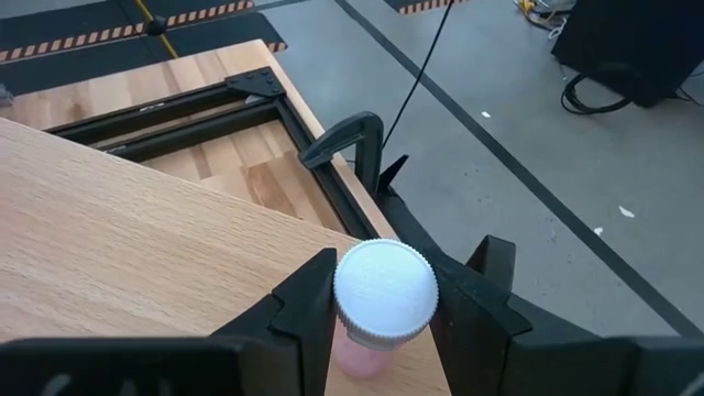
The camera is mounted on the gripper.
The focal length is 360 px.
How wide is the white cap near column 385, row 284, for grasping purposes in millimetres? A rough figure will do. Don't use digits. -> Twenty-seven millimetres.
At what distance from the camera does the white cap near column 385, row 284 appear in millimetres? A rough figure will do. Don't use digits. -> Eighty-nine millimetres.
